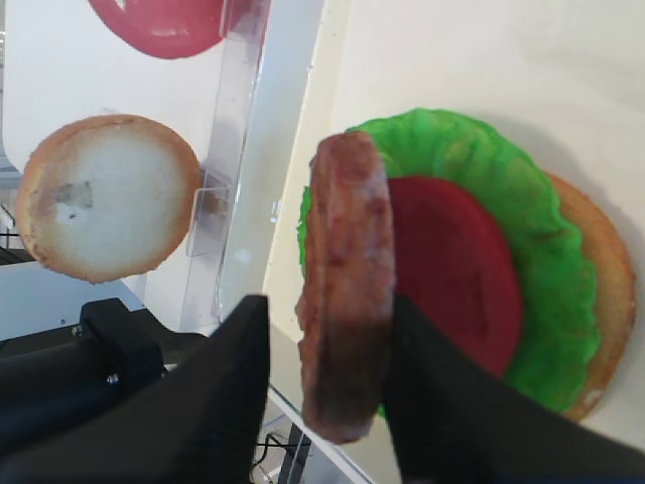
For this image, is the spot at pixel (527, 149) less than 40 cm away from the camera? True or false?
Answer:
true
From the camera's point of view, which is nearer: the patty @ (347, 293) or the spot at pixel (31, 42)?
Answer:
the patty @ (347, 293)
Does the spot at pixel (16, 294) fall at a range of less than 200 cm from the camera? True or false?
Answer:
true
